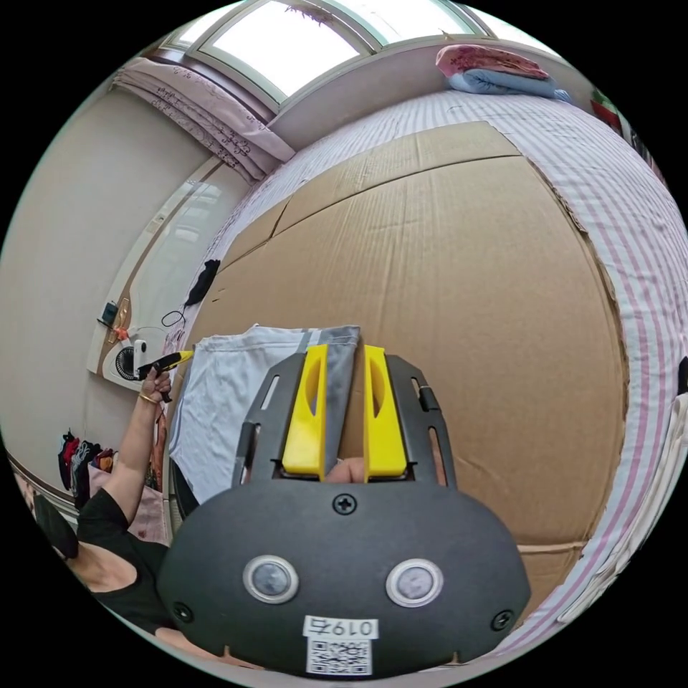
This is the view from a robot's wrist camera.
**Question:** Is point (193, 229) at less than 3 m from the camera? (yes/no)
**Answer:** yes

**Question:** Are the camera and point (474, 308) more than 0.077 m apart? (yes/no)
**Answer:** yes

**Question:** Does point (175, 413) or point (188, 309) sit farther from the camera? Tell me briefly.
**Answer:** Looks like point (188, 309).

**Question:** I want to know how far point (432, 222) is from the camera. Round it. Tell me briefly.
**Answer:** Roughly 0.22 m from the viewpoint.

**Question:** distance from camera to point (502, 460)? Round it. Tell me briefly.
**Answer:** About 0.11 m from the camera.

